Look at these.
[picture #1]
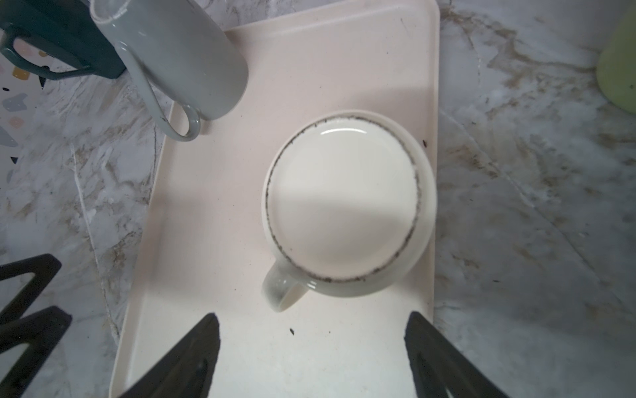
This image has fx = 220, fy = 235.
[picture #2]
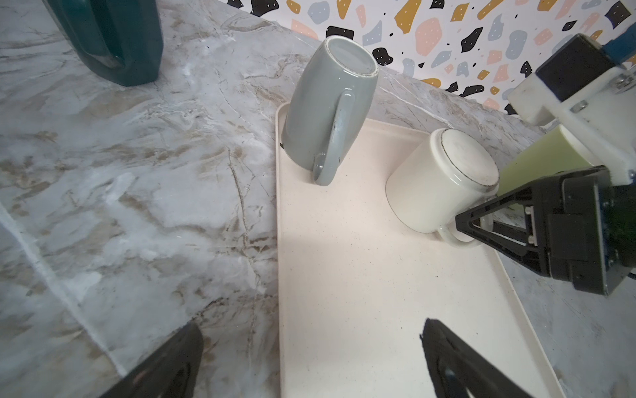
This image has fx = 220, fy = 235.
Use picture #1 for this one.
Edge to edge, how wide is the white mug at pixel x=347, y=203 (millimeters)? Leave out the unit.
78
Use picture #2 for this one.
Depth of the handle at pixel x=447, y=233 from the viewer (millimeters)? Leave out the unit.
253
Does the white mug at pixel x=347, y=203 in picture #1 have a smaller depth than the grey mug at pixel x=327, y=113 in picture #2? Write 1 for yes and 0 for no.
1
